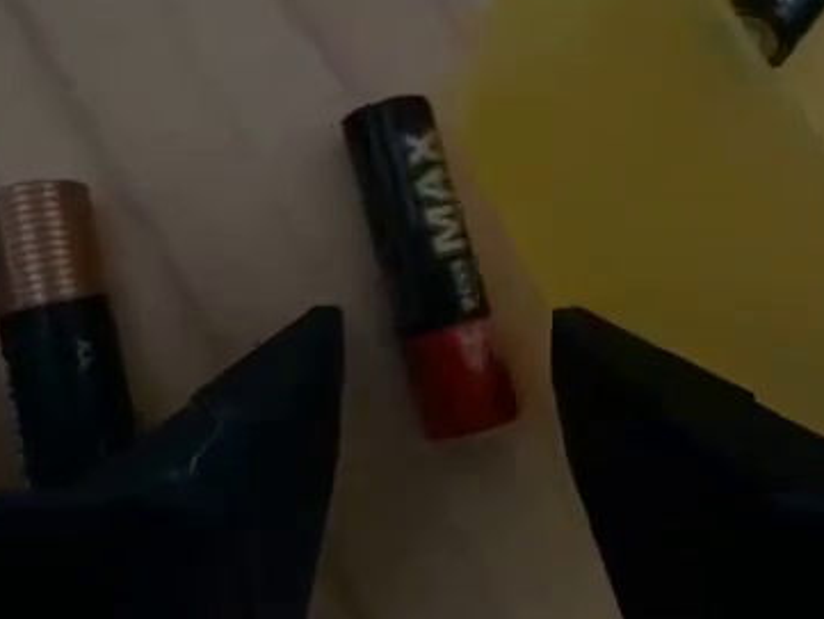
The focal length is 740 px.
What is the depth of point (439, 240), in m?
0.105
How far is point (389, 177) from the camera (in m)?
0.107
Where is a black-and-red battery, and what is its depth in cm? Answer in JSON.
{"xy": [427, 266], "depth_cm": 10.4}
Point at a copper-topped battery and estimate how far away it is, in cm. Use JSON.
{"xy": [53, 314], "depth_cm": 9.4}
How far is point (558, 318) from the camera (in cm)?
10.4
